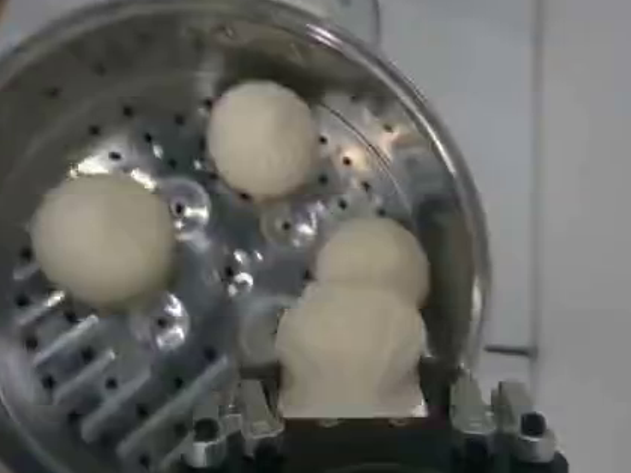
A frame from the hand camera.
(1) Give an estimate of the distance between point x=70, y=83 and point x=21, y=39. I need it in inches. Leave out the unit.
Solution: 1.9
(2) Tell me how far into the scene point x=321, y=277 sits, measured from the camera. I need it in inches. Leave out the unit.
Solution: 12.3
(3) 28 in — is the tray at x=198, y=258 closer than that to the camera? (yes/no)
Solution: Yes.
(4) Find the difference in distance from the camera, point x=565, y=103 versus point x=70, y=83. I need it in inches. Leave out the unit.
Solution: 10.4
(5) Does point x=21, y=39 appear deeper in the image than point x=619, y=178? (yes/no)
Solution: No.
